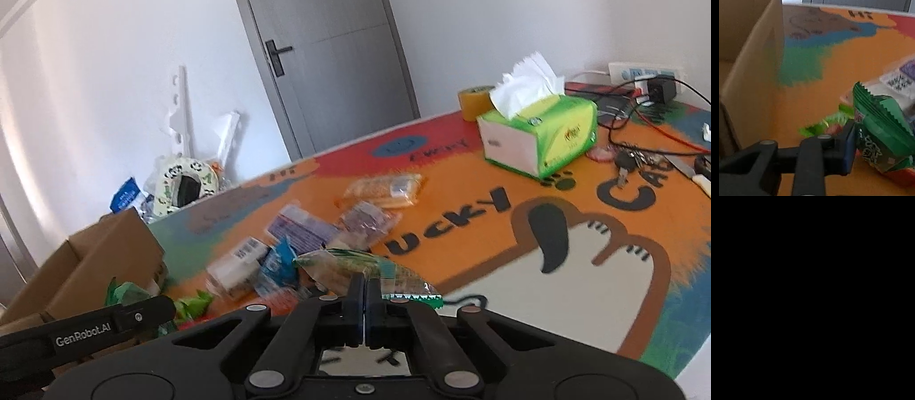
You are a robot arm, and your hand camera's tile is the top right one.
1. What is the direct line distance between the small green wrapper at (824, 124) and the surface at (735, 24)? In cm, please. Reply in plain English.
The distance separating the small green wrapper at (824, 124) and the surface at (735, 24) is roughly 15.7 cm.
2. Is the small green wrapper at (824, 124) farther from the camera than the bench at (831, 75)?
no
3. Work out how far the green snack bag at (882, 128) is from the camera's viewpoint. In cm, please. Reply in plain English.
The range from the camera to the green snack bag at (882, 128) is 12.6 cm.
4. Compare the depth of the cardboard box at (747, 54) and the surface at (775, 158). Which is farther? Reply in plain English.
Between the cardboard box at (747, 54) and the surface at (775, 158), the object deeper in the scene is the cardboard box at (747, 54).
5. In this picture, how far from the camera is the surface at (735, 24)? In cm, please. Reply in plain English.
Relative to the camera, the surface at (735, 24) sits at a depth of 28.4 cm.
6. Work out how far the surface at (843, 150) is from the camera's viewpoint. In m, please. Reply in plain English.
The distance from the camera to the surface at (843, 150) is 0.106 m.
